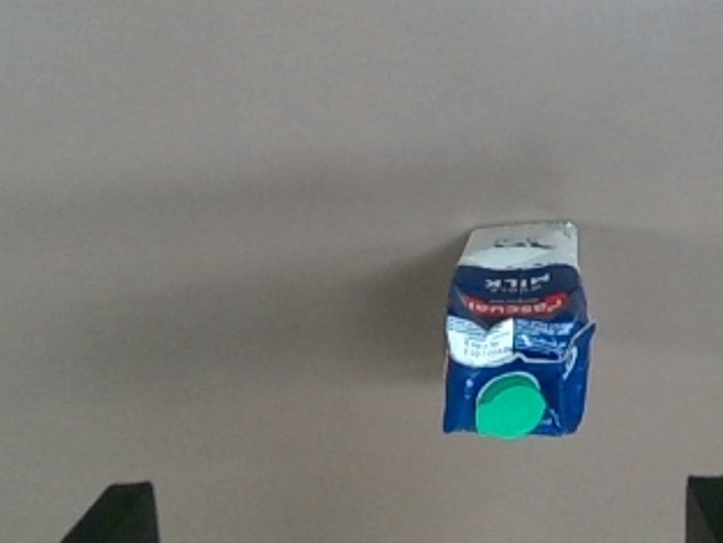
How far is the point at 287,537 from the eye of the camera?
70.8cm

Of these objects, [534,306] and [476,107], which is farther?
[476,107]

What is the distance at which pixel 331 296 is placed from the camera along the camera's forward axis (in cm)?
65.2

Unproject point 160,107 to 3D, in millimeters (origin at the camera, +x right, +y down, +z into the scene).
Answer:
(-138, -115, 634)

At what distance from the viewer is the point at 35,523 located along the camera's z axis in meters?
0.735

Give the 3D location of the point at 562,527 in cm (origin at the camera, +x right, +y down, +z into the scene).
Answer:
(15.0, 18.9, 67.3)

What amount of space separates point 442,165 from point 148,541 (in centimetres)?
47.9

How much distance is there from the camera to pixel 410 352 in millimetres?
654

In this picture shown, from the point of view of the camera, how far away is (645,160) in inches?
23.32

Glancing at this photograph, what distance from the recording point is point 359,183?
0.627m

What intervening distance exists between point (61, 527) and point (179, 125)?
323 mm

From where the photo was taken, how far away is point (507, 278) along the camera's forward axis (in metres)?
0.493

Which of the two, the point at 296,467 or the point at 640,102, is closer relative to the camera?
the point at 640,102

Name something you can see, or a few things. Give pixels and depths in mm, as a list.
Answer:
- milk (518, 361): 433 mm

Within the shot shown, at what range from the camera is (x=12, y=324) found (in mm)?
694

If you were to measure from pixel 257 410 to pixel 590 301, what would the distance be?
0.835 feet

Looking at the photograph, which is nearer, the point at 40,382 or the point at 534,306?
the point at 534,306

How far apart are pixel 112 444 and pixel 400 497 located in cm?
21.7
